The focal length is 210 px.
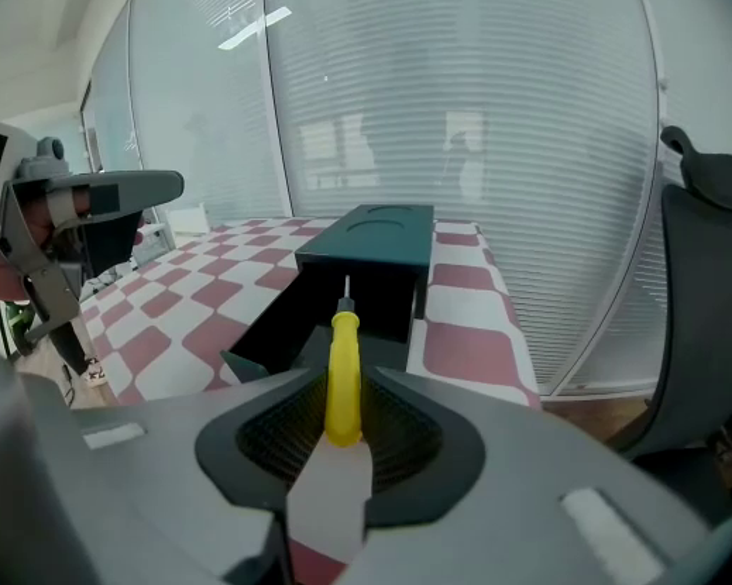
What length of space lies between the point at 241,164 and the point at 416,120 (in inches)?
22.88

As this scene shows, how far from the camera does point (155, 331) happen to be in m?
0.212

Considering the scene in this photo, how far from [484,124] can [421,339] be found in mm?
490

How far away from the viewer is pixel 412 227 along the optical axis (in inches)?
10.73

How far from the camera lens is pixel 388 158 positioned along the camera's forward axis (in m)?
0.472

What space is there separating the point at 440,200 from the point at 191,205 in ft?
3.462

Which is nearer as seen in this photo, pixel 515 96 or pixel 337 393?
pixel 337 393

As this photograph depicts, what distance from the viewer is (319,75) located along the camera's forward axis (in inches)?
14.93

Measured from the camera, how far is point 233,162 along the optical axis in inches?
23.29

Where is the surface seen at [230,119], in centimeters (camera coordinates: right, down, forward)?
(-44.6, -56.7, 49.6)

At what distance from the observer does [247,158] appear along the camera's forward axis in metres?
0.570

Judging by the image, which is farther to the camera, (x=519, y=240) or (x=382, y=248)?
(x=519, y=240)

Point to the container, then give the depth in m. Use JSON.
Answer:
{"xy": [373, 238], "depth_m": 0.245}

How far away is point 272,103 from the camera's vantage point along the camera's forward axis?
436mm

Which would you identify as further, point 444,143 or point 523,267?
point 523,267

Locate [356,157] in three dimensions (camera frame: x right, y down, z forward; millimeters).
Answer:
(-22, -350, 491)

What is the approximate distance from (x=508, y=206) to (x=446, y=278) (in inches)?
13.52

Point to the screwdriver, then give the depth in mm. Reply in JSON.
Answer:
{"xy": [344, 340], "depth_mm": 120}

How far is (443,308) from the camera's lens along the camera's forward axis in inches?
9.42

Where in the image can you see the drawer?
(325, 312)
